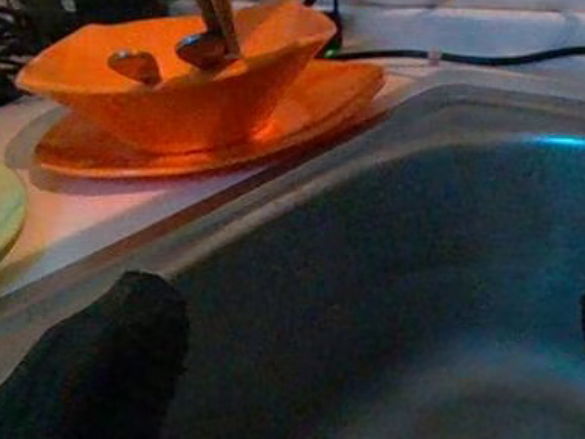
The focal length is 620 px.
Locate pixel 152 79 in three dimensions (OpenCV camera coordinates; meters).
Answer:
(-0.067, -0.067, 0.307)

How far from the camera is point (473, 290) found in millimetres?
371

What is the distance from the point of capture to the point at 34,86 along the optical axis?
0.33m

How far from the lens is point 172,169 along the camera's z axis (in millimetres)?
336

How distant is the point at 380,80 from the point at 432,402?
0.20 metres

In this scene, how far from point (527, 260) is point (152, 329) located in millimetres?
310

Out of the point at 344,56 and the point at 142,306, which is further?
the point at 344,56

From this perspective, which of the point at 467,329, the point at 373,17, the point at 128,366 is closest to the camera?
the point at 128,366

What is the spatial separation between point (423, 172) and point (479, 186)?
1.38 inches

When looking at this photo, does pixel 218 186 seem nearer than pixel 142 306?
No

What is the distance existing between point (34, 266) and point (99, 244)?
2.9 centimetres

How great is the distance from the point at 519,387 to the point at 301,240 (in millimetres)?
175

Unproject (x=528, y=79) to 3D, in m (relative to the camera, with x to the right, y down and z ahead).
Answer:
(0.158, -0.094, 0.403)

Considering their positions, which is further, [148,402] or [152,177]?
[152,177]

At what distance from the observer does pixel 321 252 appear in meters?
0.32

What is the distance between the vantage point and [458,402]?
37.4cm

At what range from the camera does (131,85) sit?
1.022ft

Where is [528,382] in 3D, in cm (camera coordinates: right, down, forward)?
(14.7, 10.2, 36.9)

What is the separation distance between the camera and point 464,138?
1.147ft

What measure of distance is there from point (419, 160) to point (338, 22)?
22.9cm

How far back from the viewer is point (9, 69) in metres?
0.58

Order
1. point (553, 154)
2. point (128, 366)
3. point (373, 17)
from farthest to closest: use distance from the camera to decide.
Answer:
point (373, 17)
point (553, 154)
point (128, 366)

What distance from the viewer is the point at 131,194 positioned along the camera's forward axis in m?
0.34
